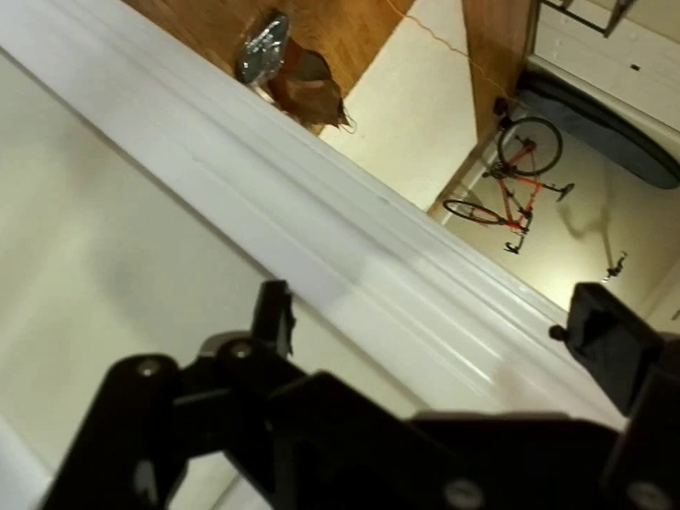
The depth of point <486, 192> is 5.2 metres.
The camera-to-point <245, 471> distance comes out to 0.1 metres.
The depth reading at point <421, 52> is 3.1 metres.
